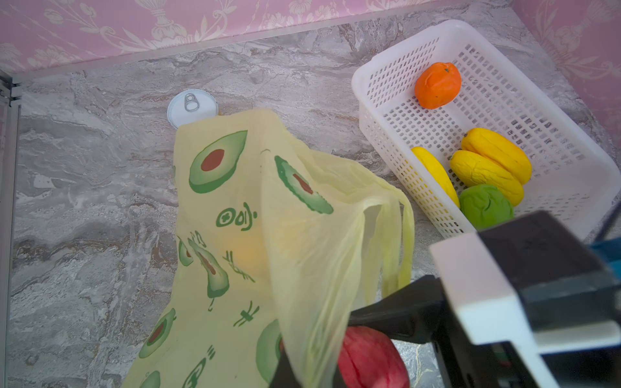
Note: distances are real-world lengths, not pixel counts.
Distance between the spot at x=171, y=61 and the spot at x=114, y=177 please
About 24.0 cm.
Locate the white basket and estimate the distance from the camera (centimeters). (Use 'NOT_FOUND' if it's out of view.)
x=368, y=128, 37.2 cm
